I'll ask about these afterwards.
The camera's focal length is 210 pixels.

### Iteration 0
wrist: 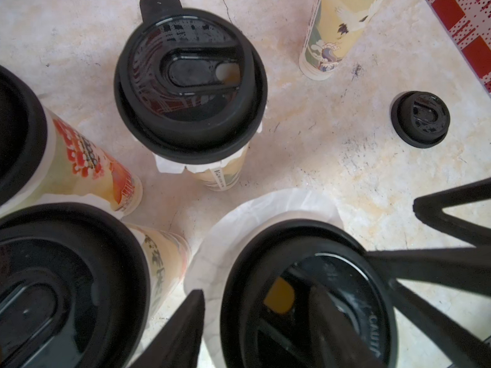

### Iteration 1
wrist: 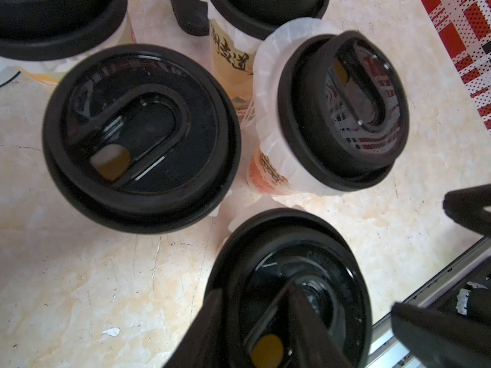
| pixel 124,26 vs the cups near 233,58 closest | pixel 124,26 |
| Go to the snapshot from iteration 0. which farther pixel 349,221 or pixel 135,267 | pixel 349,221 |
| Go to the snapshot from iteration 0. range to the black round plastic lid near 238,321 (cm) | 8.7 |
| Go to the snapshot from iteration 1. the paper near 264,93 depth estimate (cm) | 12.4 |
